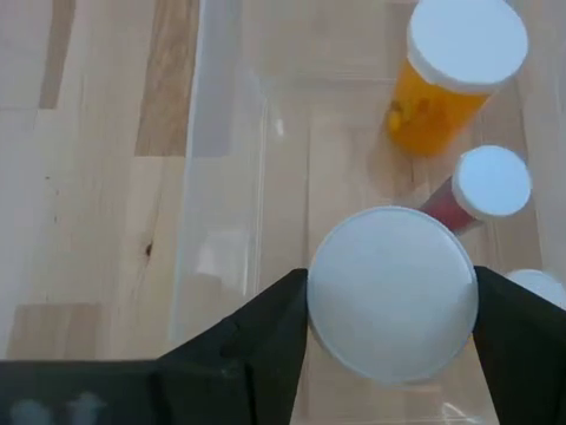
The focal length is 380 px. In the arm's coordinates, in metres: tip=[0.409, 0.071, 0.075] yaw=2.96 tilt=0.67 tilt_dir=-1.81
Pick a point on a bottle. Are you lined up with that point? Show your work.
Bottle: at (467, 33)
Spot straight below the gripper: (373, 279)
Offset right in the picture ~ 0.037 m
Offset up in the picture ~ 0.090 m
Picture right, in the arm's axes = (cos(yaw), sin(yaw)) = (cos(2.96), sin(2.96)) = (-0.984, 0.181)
Picture up, in the arm's axes = (-sin(yaw), cos(yaw)) = (-0.181, -0.984)
Move = offset right * picture right + offset up * picture up = 0.037 * (-0.984, 0.181) + 0.090 * (-0.181, -0.984) = (-0.053, -0.082) m
Target = tip + move = (0.409, 0.071) + (-0.053, -0.082) = (0.356, -0.011) m
Distance to move = sqrt((-0.053)**2 + (-0.082)**2) = 0.098 m
Lined up (within 0.02 m)? 0.098 >= 0.02, so no
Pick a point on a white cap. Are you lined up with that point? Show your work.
White cap: at (394, 295)
Spot straight below the gripper: (373, 279)
Offset right in the picture ~ 0.003 m
Offset up in the picture ~ -0.007 m
Picture right, in the arm's axes = (cos(yaw), sin(yaw)) = (cos(2.96), sin(2.96)) = (-0.984, 0.181)
Picture up, in the arm's axes = (-sin(yaw), cos(yaw)) = (-0.181, -0.984)
Move = offset right * picture right + offset up * picture up = 0.003 * (-0.984, 0.181) + (-0.007) * (-0.181, -0.984) = (-0.002, 0.007) m
Target = tip + move = (0.409, 0.071) + (-0.002, 0.007) = (0.407, 0.078) m
Distance to move = sqrt((-0.002)**2 + 0.007**2) = 0.007 m
Lined up (within 0.02 m)? 0.007 < 0.02, so yes
